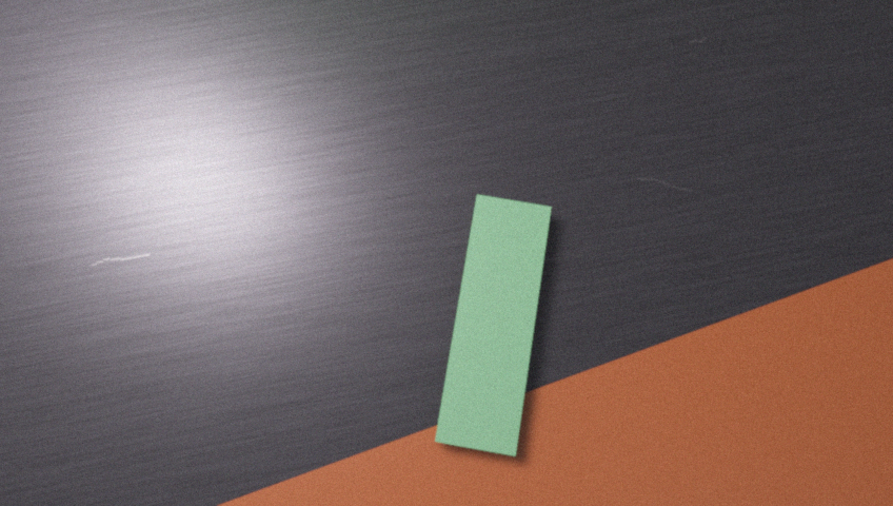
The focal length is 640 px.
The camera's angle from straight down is 12°.
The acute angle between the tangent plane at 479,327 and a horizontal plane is 0°.
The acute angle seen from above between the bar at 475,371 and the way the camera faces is 9°.
